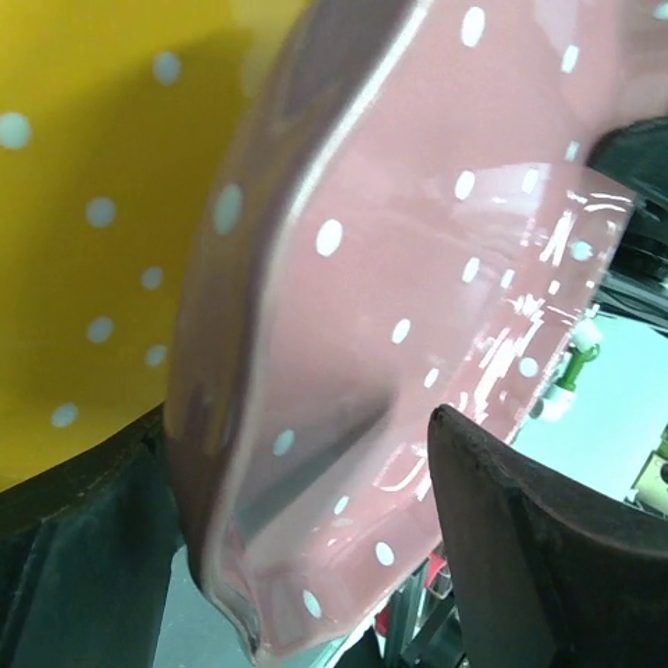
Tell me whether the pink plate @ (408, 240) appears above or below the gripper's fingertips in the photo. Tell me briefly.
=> The pink plate @ (408, 240) appears above the gripper's fingertips in the photo.
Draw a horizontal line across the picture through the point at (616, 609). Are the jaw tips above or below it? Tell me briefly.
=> The jaw tips appear above the point at (616, 609) in the picture.
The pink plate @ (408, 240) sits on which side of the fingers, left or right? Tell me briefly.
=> Right, that's it.
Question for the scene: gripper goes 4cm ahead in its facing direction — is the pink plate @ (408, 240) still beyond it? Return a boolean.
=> False
